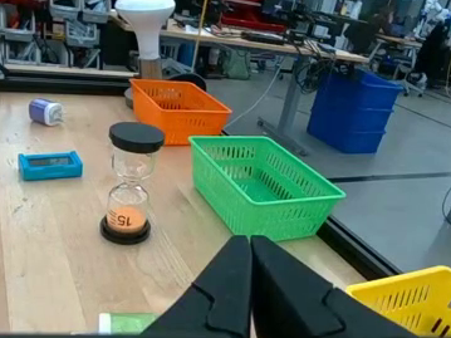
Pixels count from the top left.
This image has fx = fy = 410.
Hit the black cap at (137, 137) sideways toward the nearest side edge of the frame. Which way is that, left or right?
Left.
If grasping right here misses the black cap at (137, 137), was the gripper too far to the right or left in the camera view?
Right.
